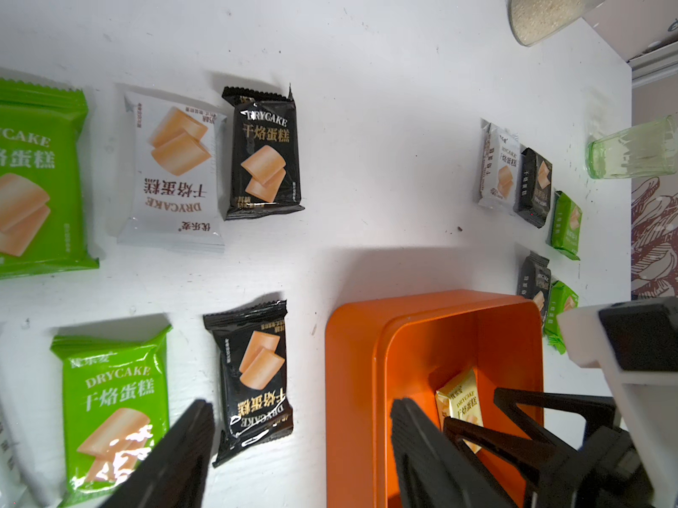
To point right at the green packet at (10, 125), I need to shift 12.7 cm left and 7.7 cm up.
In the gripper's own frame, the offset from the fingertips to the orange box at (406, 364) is 8.8 cm right, 10.7 cm down and 11.6 cm forward.
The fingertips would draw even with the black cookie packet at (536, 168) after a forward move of 27.9 cm.
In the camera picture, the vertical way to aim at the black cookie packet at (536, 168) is up.
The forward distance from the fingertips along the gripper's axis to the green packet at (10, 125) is 7.0 cm.
